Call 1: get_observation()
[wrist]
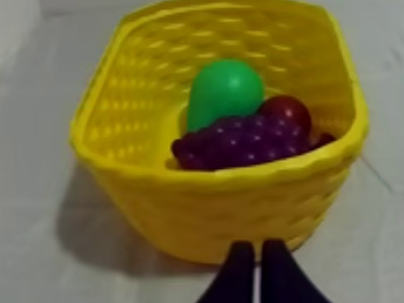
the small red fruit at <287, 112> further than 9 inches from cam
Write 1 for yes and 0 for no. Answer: 1
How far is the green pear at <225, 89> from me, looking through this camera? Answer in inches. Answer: 15.0 inches
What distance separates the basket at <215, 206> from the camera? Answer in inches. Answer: 10.1 inches
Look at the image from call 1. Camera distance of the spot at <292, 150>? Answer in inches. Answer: 12.6 inches
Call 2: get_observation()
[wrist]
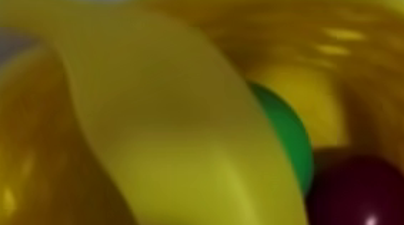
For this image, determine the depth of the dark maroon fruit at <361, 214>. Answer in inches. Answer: 8.4 inches
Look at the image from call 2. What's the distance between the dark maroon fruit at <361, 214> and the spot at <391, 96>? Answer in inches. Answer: 2.0 inches
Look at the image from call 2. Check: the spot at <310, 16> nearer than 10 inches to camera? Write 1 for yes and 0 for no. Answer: 1
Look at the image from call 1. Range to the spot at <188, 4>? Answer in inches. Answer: 16.0 inches
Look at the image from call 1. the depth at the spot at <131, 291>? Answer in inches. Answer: 12.4 inches
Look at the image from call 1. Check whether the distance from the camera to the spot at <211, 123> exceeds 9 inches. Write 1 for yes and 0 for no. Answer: 1
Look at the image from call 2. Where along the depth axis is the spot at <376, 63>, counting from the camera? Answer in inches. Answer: 8.1 inches
